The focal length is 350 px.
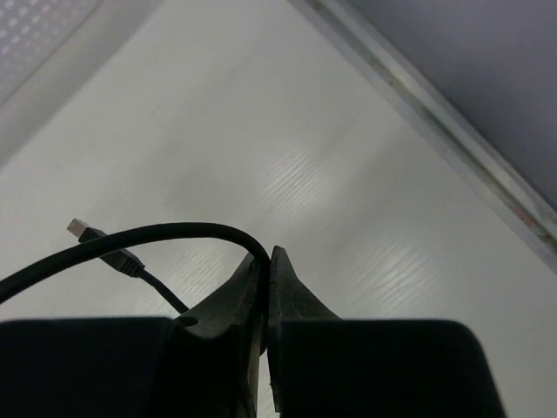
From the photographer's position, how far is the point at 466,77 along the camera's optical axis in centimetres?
25.7

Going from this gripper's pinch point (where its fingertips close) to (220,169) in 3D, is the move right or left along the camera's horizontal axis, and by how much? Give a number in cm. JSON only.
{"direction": "left", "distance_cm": 4.5}

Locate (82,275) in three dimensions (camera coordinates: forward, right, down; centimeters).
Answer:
(29.2, -16.9, 5.5)

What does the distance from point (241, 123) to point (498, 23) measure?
7.42 inches

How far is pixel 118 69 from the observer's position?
294 millimetres

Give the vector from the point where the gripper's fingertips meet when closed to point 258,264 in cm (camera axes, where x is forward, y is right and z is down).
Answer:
(-3.0, -0.2, -0.1)

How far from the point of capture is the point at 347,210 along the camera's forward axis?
0.285 meters

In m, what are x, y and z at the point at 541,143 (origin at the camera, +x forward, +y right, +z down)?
(0.249, 0.192, -0.050)

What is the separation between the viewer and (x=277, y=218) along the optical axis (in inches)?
11.29

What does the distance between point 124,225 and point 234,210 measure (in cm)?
9.6

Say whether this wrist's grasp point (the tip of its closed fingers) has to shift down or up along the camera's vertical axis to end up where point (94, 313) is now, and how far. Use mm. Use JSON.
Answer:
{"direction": "down", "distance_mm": 68}

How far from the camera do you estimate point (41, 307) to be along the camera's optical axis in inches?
11.51

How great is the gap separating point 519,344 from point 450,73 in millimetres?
226

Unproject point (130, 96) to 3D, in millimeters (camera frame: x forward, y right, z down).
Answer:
(293, -128, -99)

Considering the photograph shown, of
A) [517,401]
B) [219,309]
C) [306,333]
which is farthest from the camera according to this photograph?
[517,401]

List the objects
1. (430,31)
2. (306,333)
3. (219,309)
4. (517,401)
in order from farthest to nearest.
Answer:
1. (517,401)
2. (430,31)
3. (219,309)
4. (306,333)

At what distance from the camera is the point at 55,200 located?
29.4cm

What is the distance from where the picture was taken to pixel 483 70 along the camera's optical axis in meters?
0.239

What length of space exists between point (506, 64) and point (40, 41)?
14.23 inches

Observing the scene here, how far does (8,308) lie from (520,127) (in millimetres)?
441

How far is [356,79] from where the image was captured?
0.288 meters

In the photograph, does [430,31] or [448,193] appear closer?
[430,31]

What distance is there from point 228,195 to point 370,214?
11.9 cm

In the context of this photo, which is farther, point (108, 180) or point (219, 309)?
point (108, 180)

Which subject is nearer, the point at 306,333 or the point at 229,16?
the point at 306,333

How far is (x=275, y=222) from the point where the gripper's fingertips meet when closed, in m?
0.138

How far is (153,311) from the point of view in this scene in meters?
0.289
